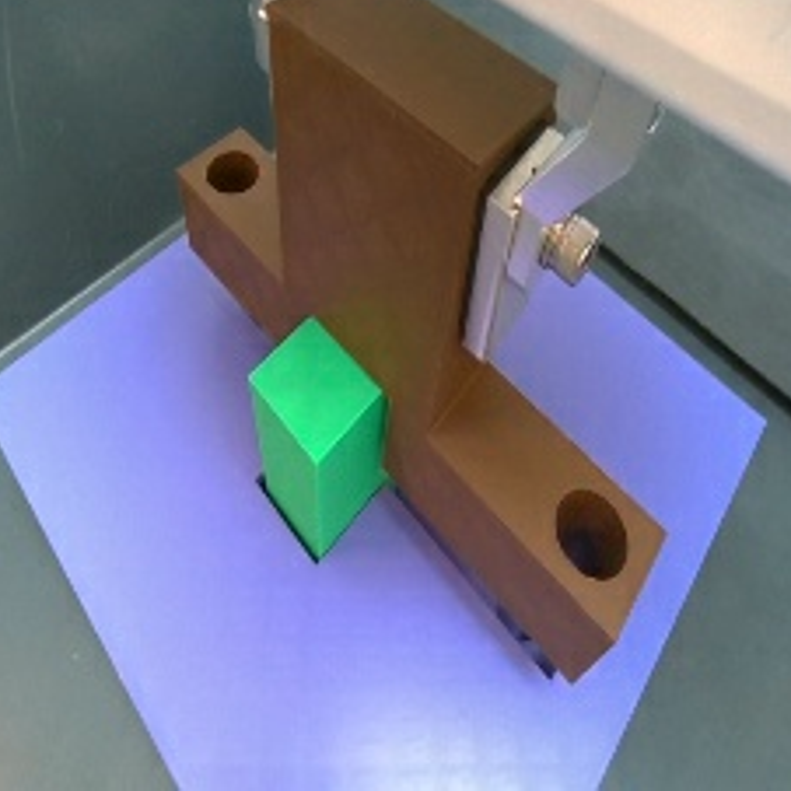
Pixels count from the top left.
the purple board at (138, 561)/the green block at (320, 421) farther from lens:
the purple board
